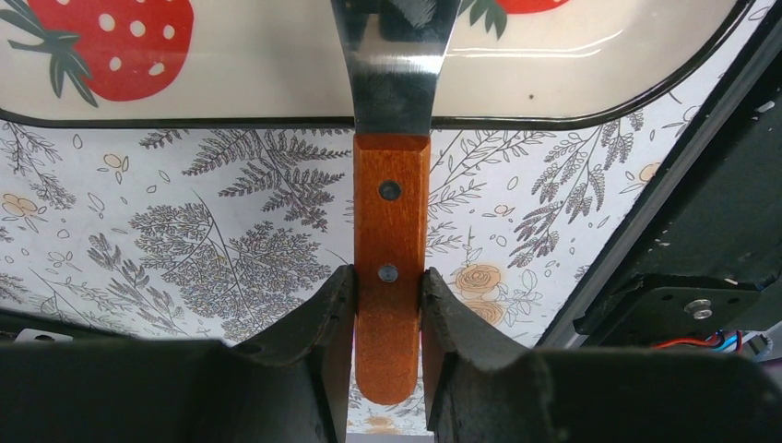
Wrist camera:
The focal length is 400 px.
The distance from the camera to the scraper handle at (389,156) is 0.112 meters.
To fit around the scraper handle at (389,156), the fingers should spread 0.022 meters.
